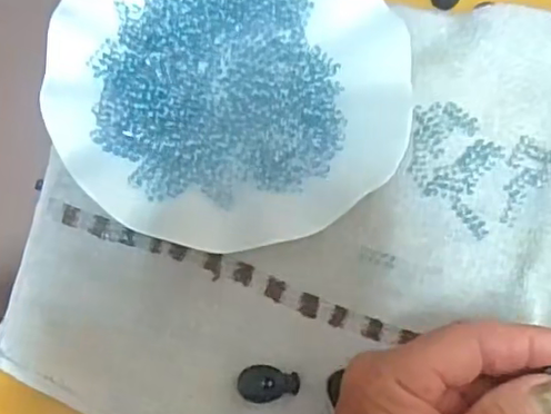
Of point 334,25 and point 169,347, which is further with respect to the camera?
point 334,25

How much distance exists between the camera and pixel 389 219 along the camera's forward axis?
332 mm

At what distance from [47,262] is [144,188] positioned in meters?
0.060

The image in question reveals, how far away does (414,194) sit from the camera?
337 mm

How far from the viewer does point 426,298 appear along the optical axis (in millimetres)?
322

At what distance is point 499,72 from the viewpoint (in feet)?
1.155

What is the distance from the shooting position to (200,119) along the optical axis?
0.330 m

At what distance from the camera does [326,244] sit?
0.328 m

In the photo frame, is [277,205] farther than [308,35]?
No

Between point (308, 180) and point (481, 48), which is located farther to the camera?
point (481, 48)

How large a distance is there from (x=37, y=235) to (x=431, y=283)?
7.86 inches

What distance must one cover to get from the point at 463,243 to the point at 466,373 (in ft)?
0.323

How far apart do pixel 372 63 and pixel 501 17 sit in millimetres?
77

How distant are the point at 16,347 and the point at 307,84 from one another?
197mm

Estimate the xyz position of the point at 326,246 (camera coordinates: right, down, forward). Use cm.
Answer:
(2.6, 2.0, 32.7)

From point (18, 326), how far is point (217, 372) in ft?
0.324

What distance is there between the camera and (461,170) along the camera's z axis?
341mm

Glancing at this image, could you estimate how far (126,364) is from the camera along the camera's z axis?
30.2cm

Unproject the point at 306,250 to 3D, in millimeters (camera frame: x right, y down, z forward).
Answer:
(15, 22, 327)

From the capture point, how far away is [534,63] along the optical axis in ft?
1.160

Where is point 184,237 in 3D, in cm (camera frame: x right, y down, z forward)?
(-4.4, 1.5, 30.8)
